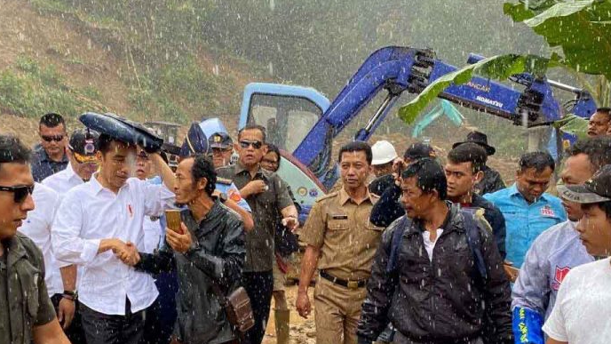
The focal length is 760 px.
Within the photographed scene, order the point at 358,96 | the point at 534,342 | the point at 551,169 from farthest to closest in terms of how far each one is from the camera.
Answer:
the point at 358,96, the point at 551,169, the point at 534,342

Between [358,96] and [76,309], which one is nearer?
[76,309]

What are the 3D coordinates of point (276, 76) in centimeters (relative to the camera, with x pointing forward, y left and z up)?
(3251, 124, 412)

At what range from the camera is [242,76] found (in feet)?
103

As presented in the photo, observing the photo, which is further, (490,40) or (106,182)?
(490,40)

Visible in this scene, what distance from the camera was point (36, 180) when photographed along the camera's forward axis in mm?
6428

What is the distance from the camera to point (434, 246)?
13.6 ft

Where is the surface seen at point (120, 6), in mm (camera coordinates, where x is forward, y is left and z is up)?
(28832, 7032, 6274)

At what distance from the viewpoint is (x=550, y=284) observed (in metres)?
3.63

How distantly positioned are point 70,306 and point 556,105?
769 cm

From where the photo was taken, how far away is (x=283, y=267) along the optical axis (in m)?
7.77

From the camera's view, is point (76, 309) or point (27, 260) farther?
point (76, 309)

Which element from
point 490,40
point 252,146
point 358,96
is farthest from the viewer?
point 490,40

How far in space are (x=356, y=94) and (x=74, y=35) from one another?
1825cm

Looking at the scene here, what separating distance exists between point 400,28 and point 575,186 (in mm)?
32339

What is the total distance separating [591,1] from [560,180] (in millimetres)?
1702

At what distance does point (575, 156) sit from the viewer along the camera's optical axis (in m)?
3.71

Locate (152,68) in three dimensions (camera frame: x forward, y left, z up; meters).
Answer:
(28.24, 5.70, 3.83)

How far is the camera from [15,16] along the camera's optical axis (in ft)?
84.0

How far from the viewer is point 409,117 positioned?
600cm

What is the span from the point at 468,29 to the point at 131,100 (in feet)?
49.0

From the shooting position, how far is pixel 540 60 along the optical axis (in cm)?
594

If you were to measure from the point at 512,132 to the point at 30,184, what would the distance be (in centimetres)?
2924
